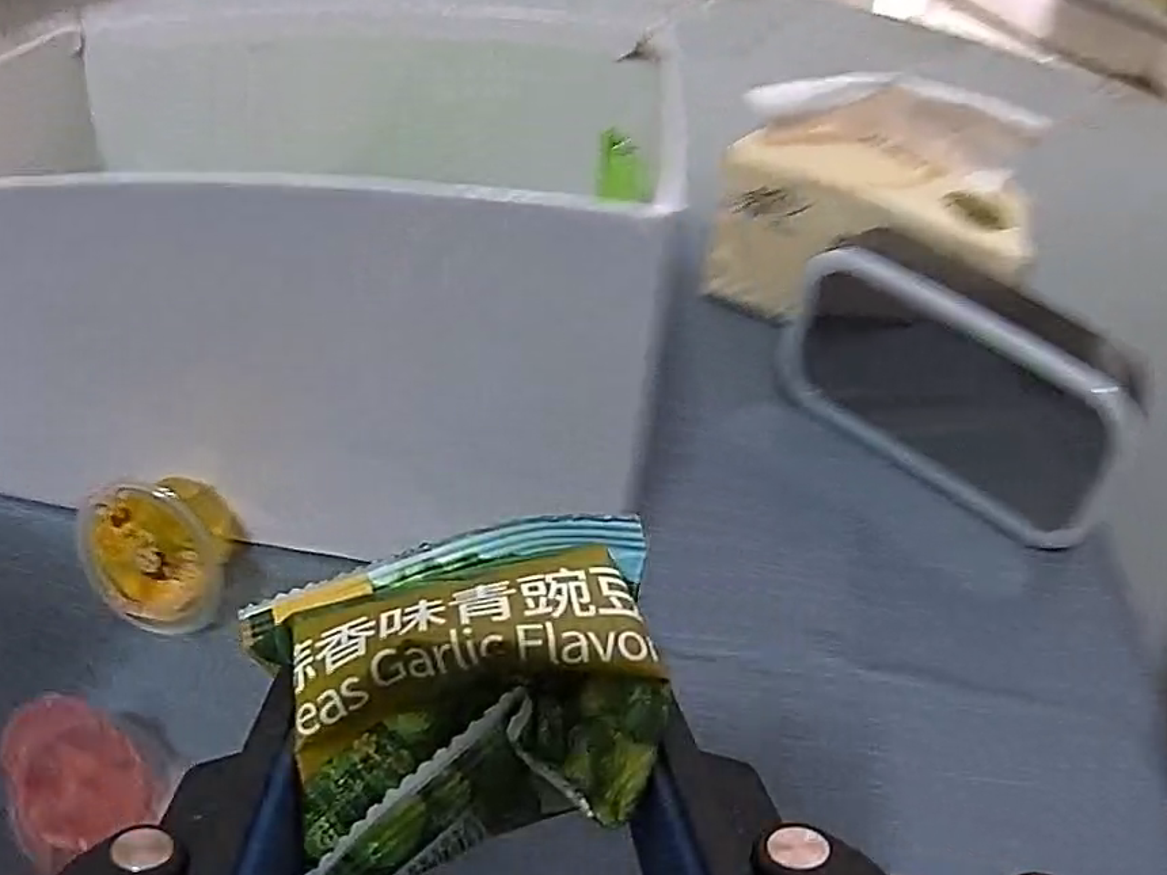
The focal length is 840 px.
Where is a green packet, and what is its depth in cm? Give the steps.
Pixel: (495, 699)
Edges: (297, 768), (665, 678)
Apparent size = √((665 − 297)² + (768 − 678)²) = 379 px
Actual size ≈ 4.5 cm
Depth = focal length × actual size ÷ apparent size = 840 × 4.5 ÷ 379 = 10.0 cm
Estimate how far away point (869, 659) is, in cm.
22.2
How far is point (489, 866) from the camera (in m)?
0.18
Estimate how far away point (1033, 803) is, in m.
0.18
